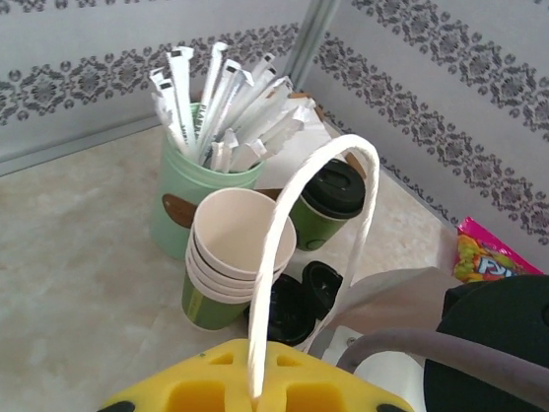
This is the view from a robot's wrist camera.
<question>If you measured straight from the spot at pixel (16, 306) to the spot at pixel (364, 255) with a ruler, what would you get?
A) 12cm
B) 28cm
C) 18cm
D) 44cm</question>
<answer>D) 44cm</answer>
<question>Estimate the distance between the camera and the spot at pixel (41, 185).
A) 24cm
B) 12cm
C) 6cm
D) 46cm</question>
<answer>D) 46cm</answer>
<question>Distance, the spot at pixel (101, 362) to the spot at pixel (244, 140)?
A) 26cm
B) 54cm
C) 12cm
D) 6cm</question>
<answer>A) 26cm</answer>
